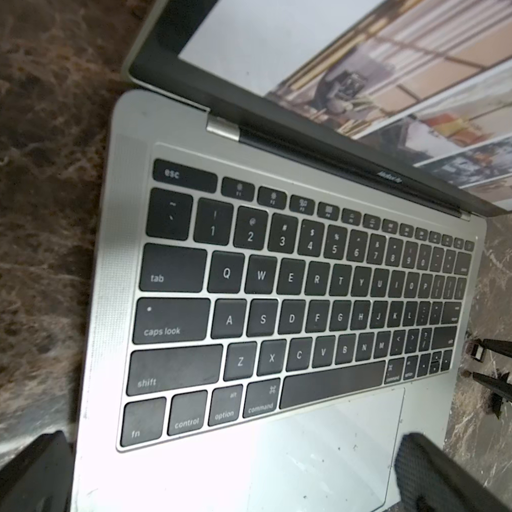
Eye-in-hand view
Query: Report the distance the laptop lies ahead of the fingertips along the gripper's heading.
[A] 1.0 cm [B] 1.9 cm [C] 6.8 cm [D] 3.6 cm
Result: [C]
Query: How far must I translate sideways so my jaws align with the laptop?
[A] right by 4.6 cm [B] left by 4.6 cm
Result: [A]
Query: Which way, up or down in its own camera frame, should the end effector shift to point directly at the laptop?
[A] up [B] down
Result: [A]
